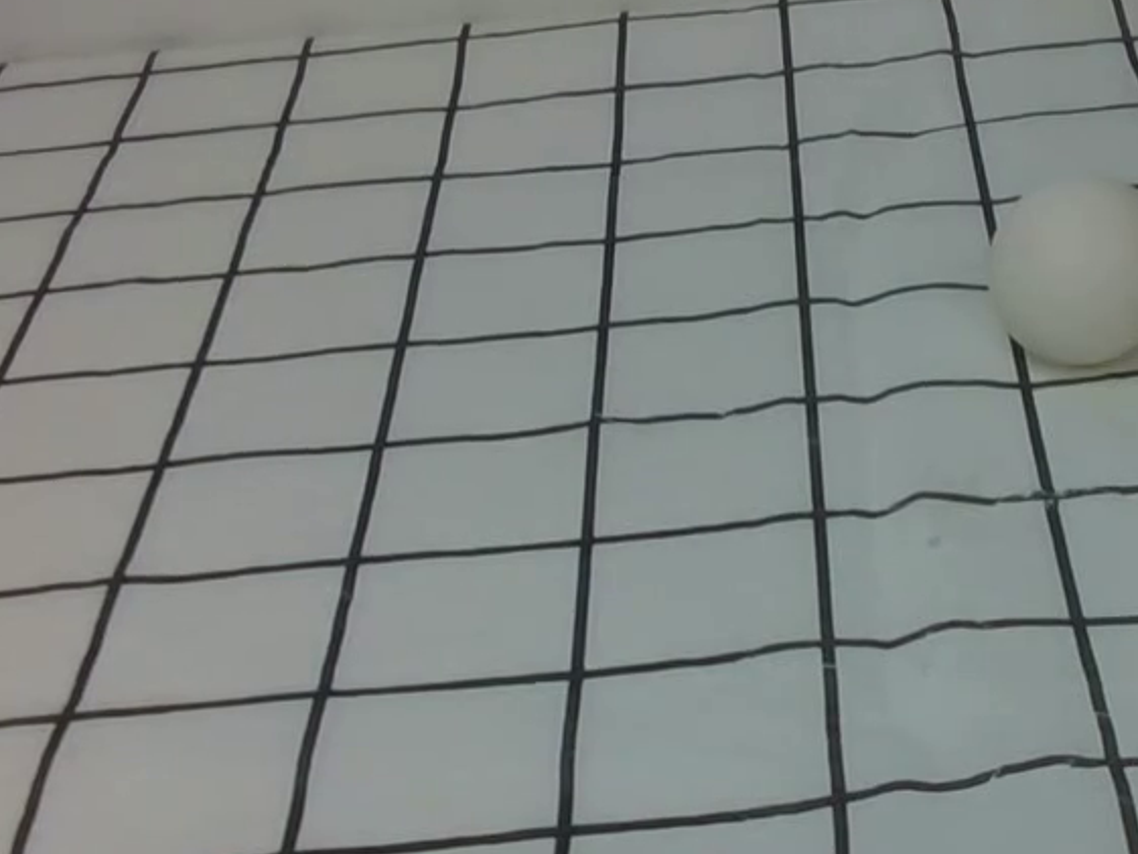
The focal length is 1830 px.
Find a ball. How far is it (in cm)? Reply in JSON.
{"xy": [1084, 258], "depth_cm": 38.6}
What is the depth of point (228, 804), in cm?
32.8
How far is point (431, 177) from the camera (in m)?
0.49
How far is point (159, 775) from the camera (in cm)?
33.5
